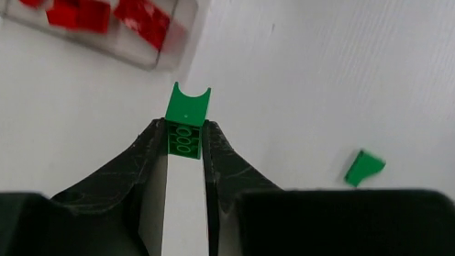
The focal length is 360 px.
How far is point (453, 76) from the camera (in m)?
0.295
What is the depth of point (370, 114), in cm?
31.2
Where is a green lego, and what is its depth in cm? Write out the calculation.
Pixel: (367, 164)
Edges: (352, 163), (371, 175)
Size in the image = √((371 − 352)² + (175 − 163)²) = 22 px
True size ≈ 1.8 cm
Distance = focal length × true size ÷ size in the image = 360 × 1.8 ÷ 22 = 29.5 cm
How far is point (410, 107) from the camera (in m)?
0.303
